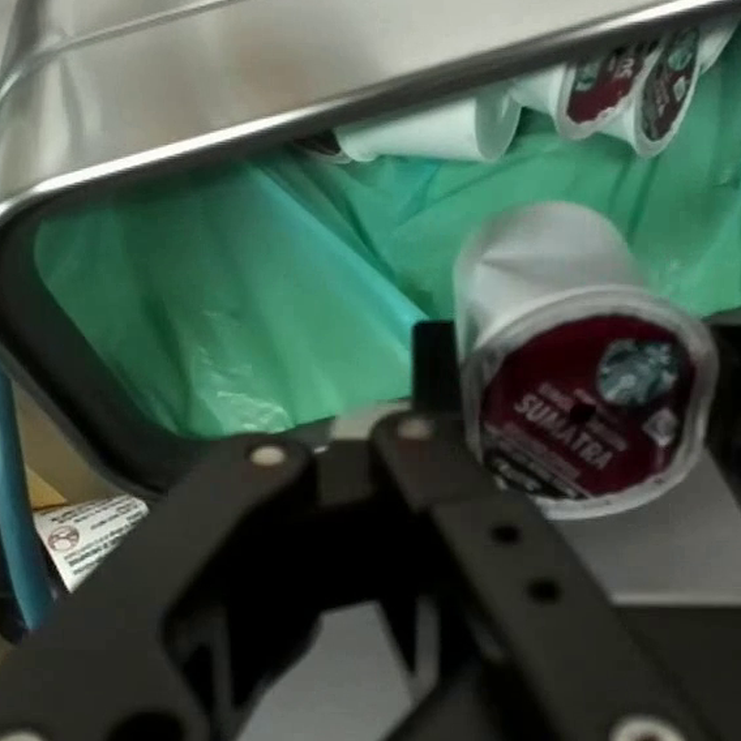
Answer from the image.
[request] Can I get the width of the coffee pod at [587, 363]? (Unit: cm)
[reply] 4.0
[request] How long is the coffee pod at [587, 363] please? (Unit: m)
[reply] 0.057
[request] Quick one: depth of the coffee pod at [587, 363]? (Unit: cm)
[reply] 14.8
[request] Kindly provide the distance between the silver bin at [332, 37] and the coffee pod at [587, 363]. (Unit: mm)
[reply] 82
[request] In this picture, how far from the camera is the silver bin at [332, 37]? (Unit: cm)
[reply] 18.5
